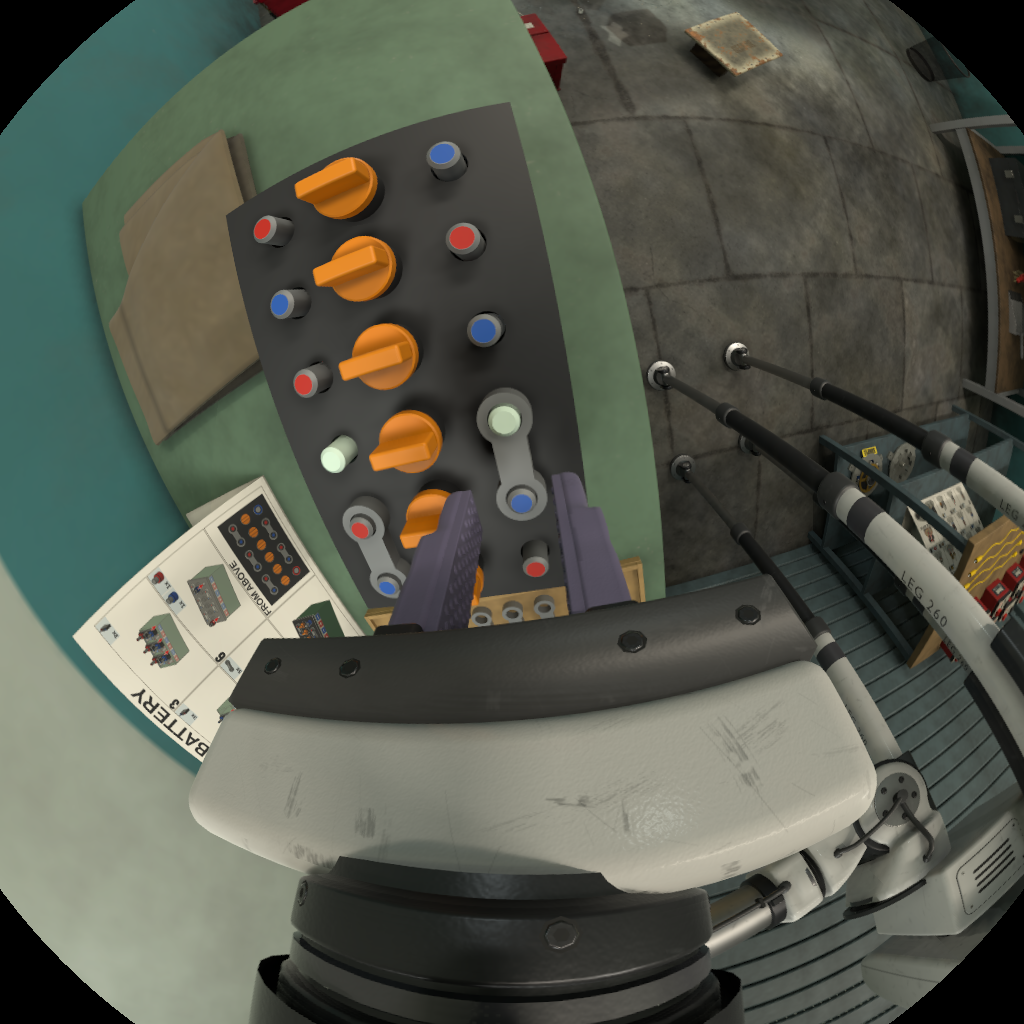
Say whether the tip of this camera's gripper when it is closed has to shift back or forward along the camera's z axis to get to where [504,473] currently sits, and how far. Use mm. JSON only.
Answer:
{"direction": "forward", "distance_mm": 29}

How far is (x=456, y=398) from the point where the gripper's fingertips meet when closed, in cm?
6.2

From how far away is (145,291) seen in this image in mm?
237

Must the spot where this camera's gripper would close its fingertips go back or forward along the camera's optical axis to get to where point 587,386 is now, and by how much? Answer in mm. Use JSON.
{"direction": "forward", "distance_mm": 182}

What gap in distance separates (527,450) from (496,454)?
0.048 feet

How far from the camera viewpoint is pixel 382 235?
0.441ft

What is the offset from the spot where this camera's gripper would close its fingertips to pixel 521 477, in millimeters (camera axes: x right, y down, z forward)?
(3, -13, 30)

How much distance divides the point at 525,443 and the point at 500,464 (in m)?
0.016

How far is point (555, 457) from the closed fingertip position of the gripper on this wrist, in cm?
4.8

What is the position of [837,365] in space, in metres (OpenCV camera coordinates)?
(1.222, -0.550, 0.997)

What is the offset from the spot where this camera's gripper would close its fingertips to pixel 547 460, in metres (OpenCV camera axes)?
(0.016, -0.022, 0.037)

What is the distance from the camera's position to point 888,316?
0.852 m

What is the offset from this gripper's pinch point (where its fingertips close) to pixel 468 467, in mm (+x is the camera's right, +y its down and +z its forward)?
(-24, -19, 40)

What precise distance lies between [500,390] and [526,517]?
2.55 inches

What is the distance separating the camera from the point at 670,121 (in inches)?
25.63

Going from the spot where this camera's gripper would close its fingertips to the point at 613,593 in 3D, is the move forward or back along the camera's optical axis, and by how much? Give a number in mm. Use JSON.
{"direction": "back", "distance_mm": 69}

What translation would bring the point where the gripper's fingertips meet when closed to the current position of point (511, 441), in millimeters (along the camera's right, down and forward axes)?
(-2, -29, 21)

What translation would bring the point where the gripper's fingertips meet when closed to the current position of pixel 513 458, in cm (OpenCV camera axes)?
(-0.1, -2.2, 2.5)

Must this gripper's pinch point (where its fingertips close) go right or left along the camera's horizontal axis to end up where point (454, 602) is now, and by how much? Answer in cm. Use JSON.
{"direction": "left", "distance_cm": 1.7}

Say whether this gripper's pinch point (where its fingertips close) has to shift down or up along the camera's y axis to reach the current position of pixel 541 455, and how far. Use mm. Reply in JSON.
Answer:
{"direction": "up", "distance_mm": 25}
